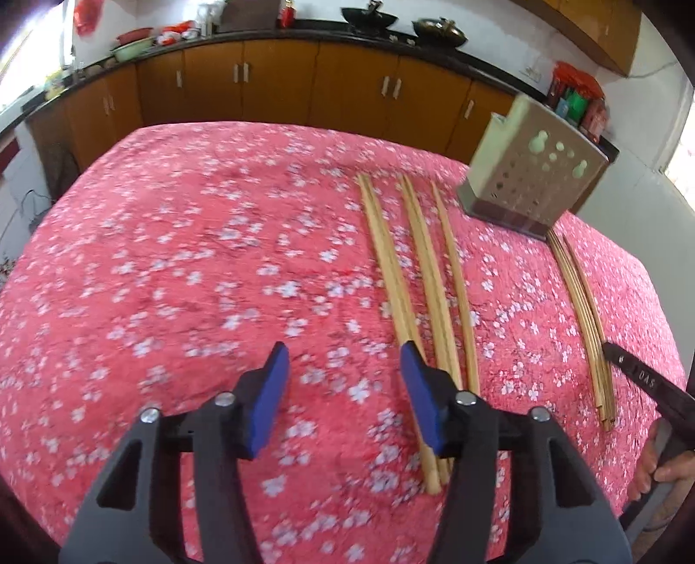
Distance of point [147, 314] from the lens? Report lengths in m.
Roughly 0.125 m
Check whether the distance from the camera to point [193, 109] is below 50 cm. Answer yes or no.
No
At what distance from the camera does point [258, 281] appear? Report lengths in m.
Roughly 0.153 m
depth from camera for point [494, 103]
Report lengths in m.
Roughly 0.913 m
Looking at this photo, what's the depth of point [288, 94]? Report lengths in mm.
Roughly 1012 mm
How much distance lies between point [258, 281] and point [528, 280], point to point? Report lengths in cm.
Roughly 22.1 cm
